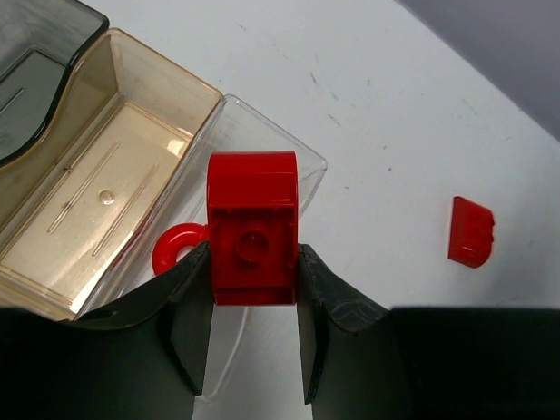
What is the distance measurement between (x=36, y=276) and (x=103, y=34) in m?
0.155

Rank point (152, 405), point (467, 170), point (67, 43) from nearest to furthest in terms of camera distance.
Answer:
point (152, 405), point (67, 43), point (467, 170)

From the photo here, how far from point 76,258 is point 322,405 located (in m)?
0.207

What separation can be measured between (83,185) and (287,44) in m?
0.220

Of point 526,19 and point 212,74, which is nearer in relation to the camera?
point 212,74

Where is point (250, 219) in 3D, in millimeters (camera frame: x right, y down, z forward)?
(-11, 4, 130)

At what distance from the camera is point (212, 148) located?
282mm

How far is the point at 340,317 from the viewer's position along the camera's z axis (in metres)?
0.073

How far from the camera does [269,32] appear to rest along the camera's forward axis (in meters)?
0.332

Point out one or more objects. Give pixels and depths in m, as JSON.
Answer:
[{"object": "red arched plastic brick", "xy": [251, 208], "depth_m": 0.127}, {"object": "joined plastic bins", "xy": [274, 128], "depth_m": 0.301}]

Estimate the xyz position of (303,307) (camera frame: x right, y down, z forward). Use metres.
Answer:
(0.008, 0.032, 0.116)

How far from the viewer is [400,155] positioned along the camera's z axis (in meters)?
0.344

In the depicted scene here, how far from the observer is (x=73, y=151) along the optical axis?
24.2 centimetres

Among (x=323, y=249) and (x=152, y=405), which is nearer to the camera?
(x=152, y=405)

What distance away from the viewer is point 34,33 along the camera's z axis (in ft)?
0.807

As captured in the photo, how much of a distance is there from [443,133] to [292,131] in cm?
16.8

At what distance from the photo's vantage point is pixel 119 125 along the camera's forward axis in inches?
10.26

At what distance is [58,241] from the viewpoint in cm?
22.7
